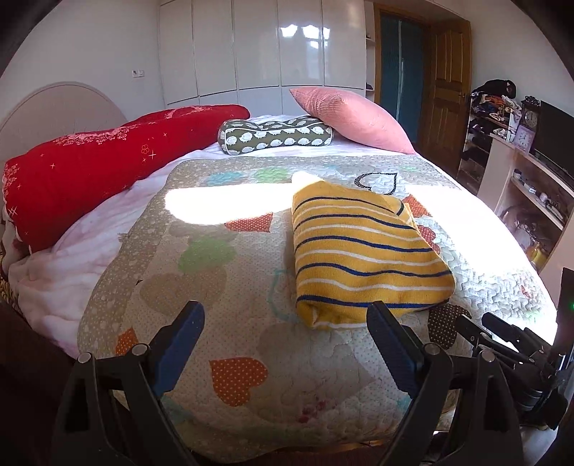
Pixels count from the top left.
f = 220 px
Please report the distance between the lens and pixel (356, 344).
21.0 cm
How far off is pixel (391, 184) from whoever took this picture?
50.4 cm
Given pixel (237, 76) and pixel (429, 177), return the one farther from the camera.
pixel (237, 76)
